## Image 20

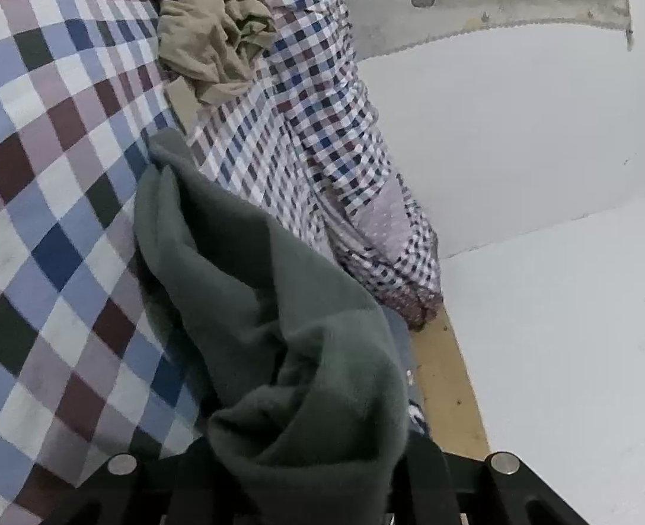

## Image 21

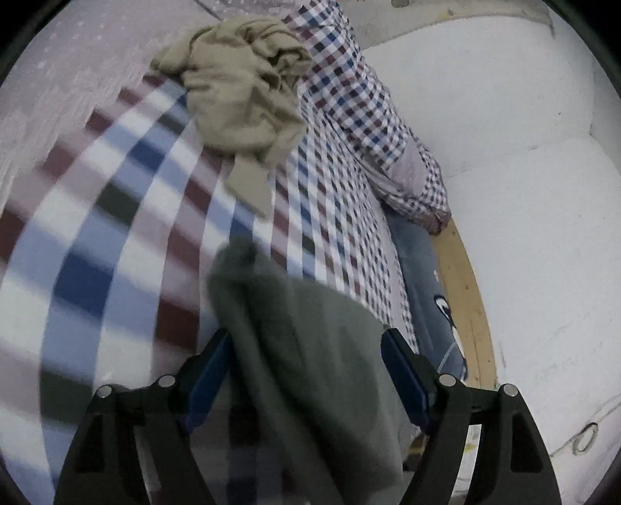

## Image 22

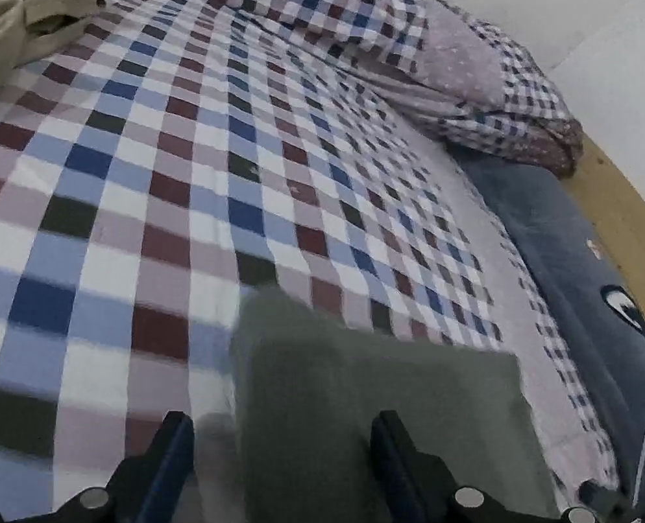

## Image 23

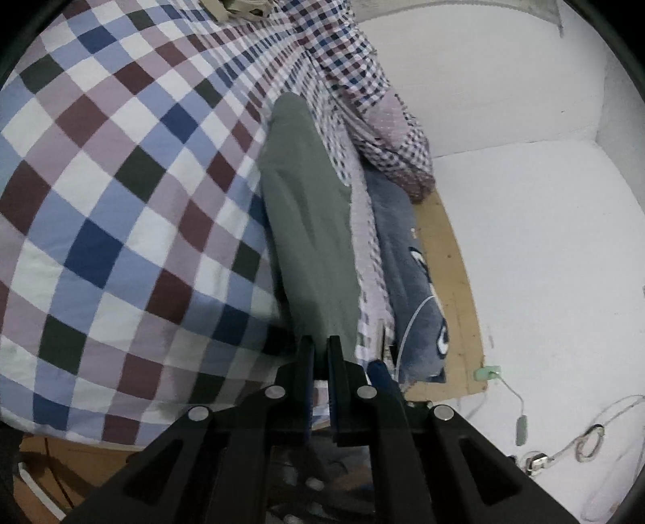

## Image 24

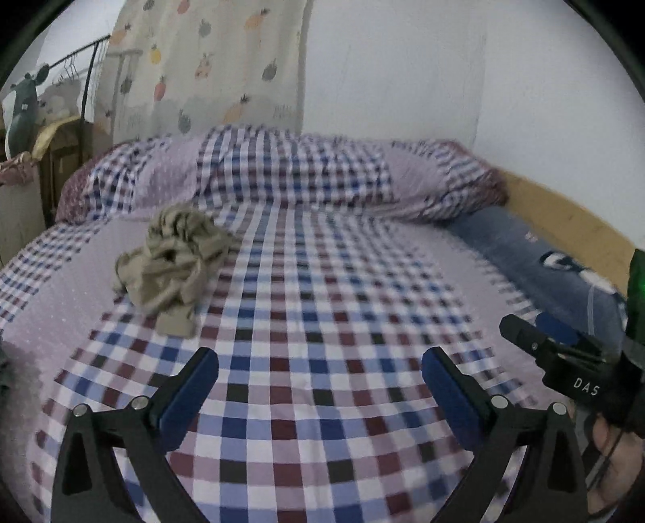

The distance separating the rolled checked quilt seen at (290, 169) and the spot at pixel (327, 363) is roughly 61.8 cm.
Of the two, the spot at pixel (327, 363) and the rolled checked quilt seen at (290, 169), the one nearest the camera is the spot at pixel (327, 363).
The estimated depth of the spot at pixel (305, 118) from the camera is 102.5 cm.
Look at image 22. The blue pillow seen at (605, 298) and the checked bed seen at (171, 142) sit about 81.0 cm from each other.
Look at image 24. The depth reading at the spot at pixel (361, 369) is 31.4 cm.
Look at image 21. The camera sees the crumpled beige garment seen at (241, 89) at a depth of 15.4 cm.
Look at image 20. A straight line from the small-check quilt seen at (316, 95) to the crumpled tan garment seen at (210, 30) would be 54.5 cm long.
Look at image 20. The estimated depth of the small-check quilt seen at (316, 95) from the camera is 82.7 cm.
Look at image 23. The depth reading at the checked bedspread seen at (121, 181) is 8.3 cm.
